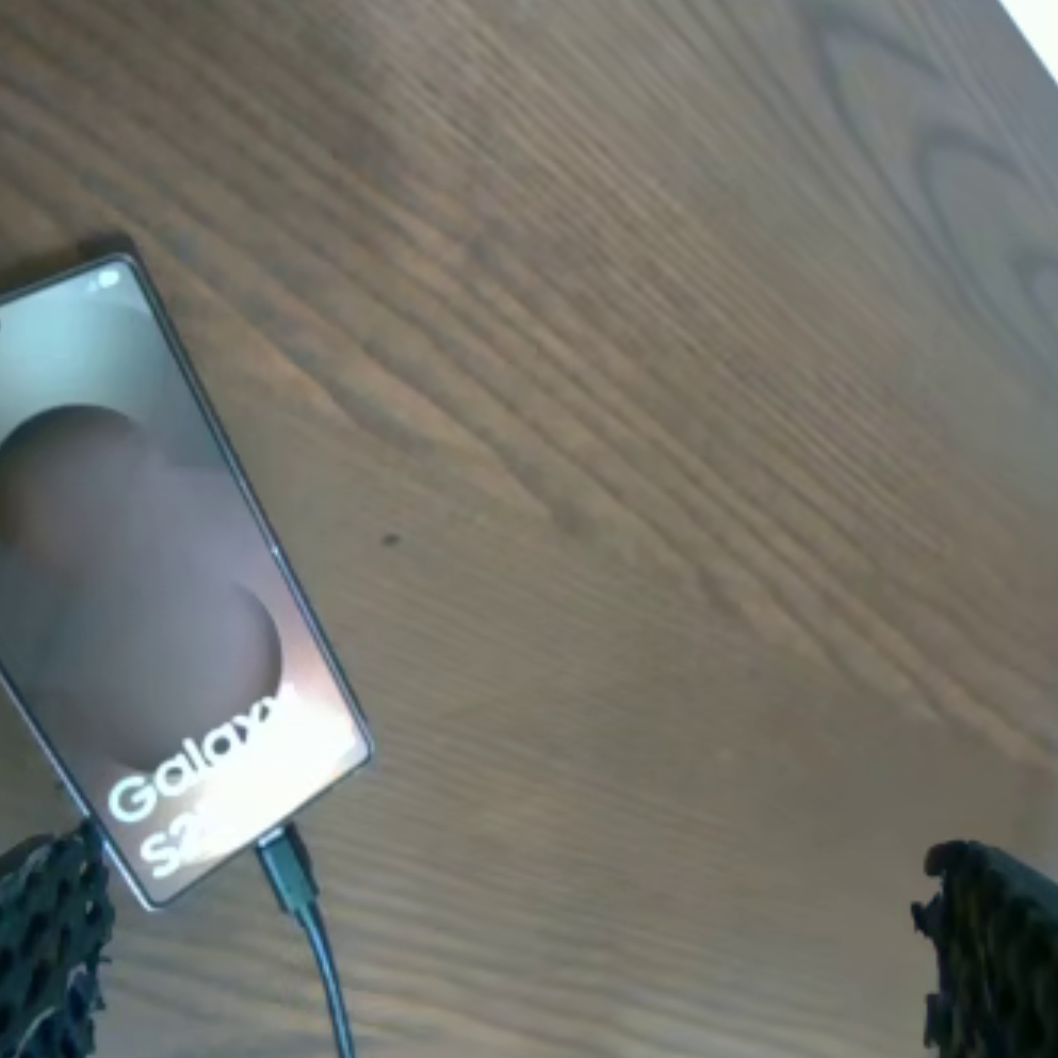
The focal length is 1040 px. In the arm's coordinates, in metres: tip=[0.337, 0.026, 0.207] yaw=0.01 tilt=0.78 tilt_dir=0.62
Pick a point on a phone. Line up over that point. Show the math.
Phone: at (91, 564)
Going straight down, the gripper lands at: (15, 636)
Gap right in the image ≈ 0.018 m
Gap up in the image ≈ 0.017 m
Image right, in the arm's axes = (cos(yaw), sin(yaw)) = (cos(0.01), sin(0.01)) = (1.000, 0.010)
Image up, in the arm's axes = (-sin(yaw), cos(yaw)) = (-0.010, 1.000)
Move = gap right * image right + gap up * image up = 0.018 * (1.000, 0.010) + 0.017 * (-0.010, 1.000) = (0.018, 0.017) m
Target = tip + move = (0.337, 0.026) + (0.018, 0.017) = (0.355, 0.043) m
Distance to move = sqrt(0.018^2 + 0.017^2) = 0.025 m
Lined up to begin with (within 0.02 m)? 0.025 >= 0.02, so no
